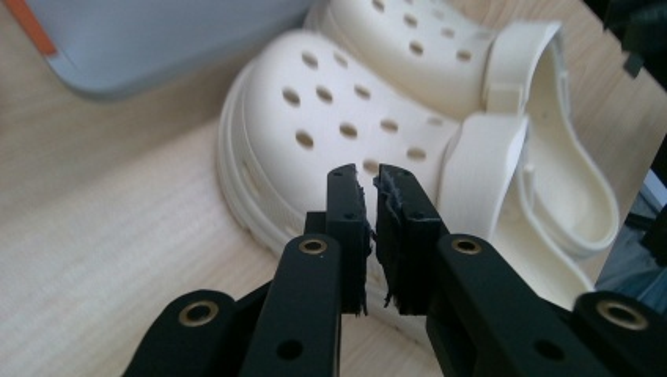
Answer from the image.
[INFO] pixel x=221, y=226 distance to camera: 193 mm
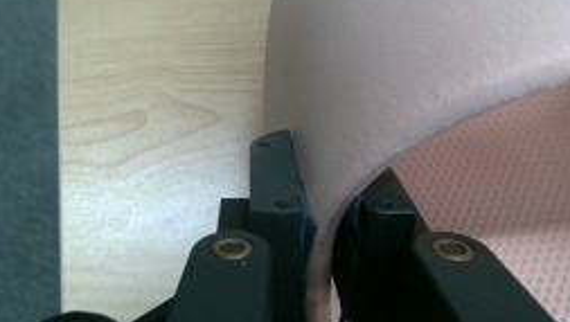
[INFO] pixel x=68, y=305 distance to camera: 150 mm
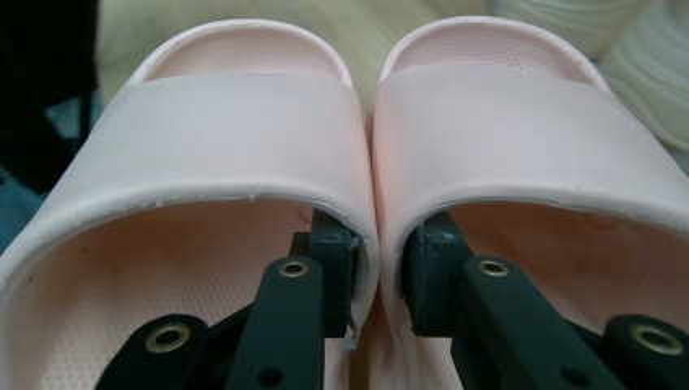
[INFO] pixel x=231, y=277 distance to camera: 165 mm
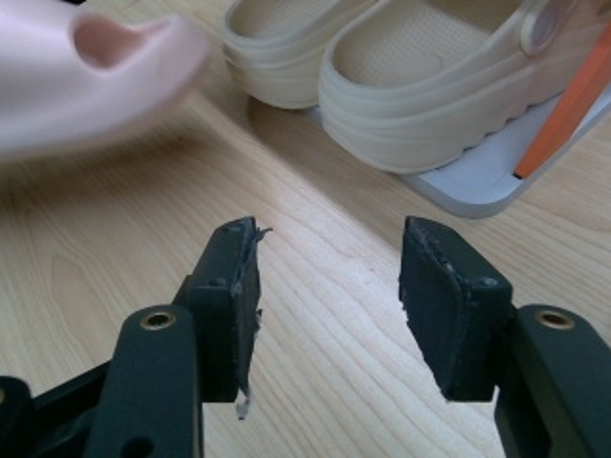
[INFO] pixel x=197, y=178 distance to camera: 278 mm
